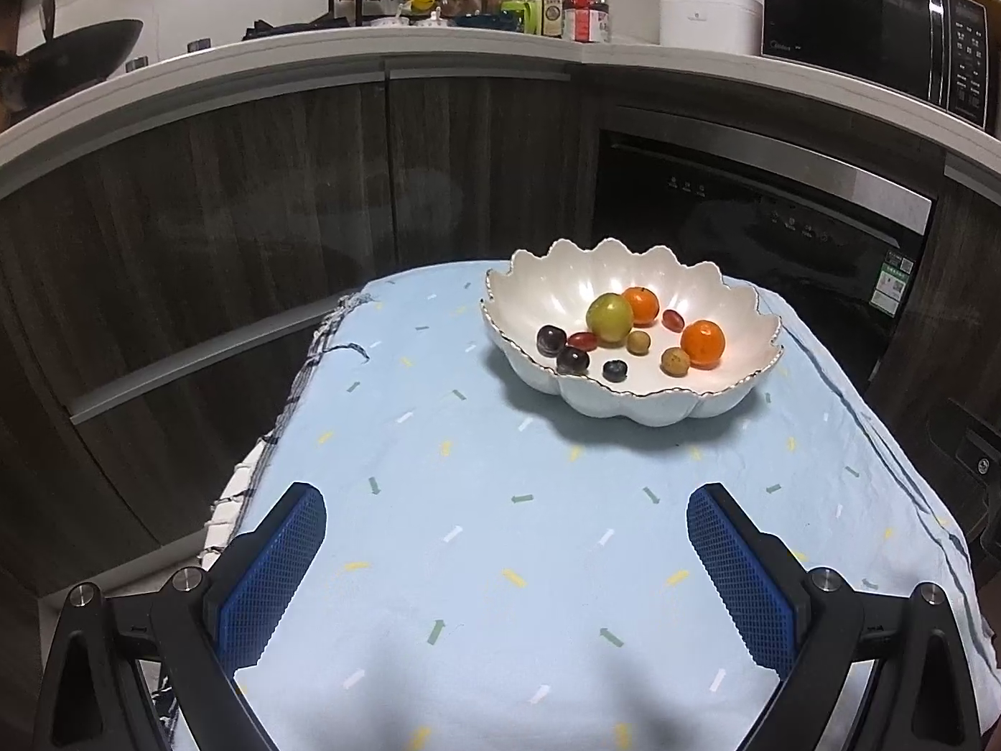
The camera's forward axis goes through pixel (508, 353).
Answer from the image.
Question: Give the blueberry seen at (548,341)'s coordinates in the camera frame, in centimeters, with axes x right, y down, z forward.
Answer: (4.4, -2.0, 41.0)

